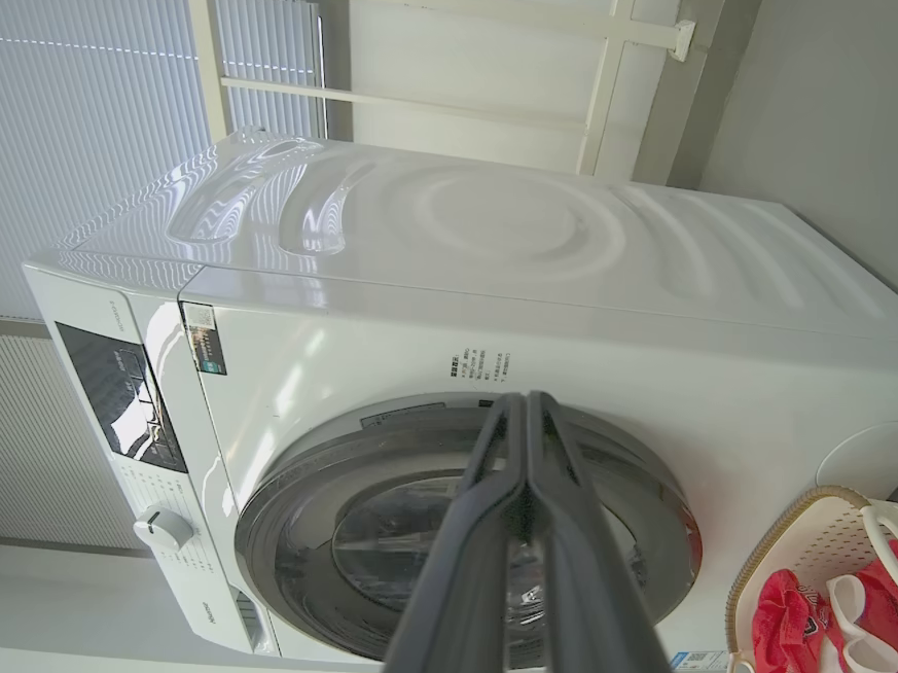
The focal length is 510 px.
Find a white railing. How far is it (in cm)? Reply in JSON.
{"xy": [613, 26], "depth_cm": 109.4}
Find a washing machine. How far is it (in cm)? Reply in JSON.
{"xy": [301, 309], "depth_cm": 40.7}
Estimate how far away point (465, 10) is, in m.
1.098
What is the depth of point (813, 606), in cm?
50.0
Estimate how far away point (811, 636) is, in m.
0.493
